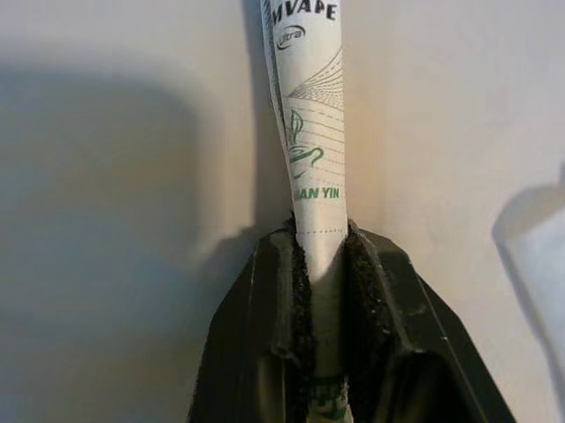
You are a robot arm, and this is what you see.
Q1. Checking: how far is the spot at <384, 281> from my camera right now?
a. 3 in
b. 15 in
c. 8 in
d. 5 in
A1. a

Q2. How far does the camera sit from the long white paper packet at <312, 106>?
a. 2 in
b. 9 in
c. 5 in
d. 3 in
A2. d

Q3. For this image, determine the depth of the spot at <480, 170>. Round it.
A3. 4 in.

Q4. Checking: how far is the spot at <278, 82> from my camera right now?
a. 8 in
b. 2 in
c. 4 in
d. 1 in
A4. c

